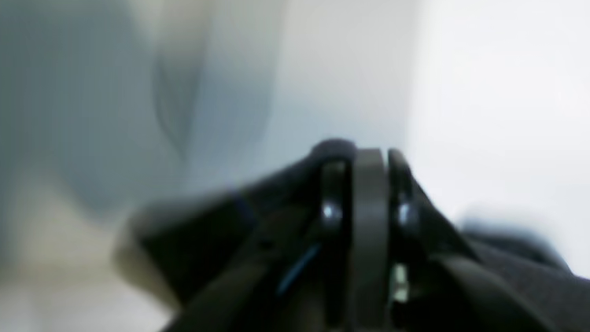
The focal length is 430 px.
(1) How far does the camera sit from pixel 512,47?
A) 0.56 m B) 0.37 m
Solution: B) 0.37 m
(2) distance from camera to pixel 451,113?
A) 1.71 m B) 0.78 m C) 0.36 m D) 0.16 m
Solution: C) 0.36 m
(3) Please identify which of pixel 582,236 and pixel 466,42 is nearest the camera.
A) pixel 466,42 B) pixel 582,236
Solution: B) pixel 582,236
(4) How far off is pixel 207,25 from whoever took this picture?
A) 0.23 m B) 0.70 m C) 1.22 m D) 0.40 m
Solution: D) 0.40 m
